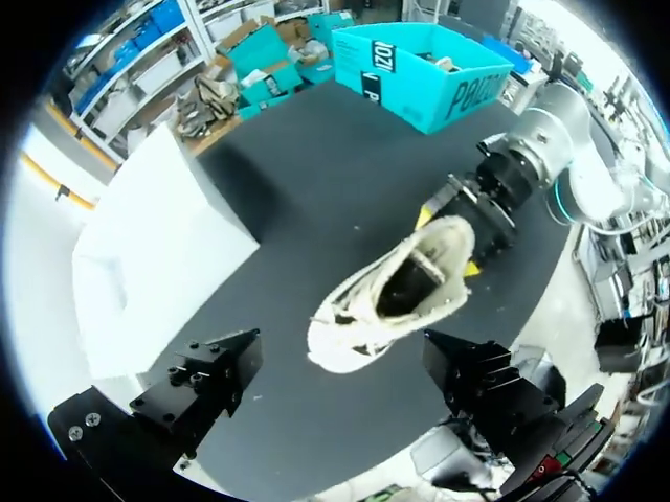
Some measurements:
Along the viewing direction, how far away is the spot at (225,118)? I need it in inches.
The spot at (225,118) sits about 48.6 in away.
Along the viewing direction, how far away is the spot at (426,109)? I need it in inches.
The spot at (426,109) sits about 12.3 in away.
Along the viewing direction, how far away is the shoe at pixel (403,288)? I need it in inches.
The shoe at pixel (403,288) sits about 9.1 in away.
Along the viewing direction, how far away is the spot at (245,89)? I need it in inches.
The spot at (245,89) sits about 35.1 in away.
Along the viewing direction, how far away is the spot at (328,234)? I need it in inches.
The spot at (328,234) sits about 12.6 in away.
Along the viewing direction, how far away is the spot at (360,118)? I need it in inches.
The spot at (360,118) sits about 15.1 in away.
